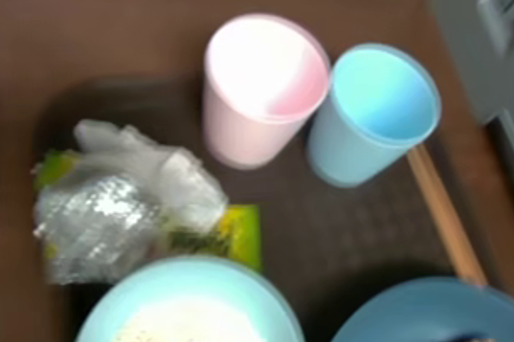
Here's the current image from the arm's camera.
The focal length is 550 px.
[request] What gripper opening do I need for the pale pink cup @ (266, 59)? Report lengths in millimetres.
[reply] 74
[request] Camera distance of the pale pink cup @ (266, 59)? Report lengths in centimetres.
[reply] 36.2
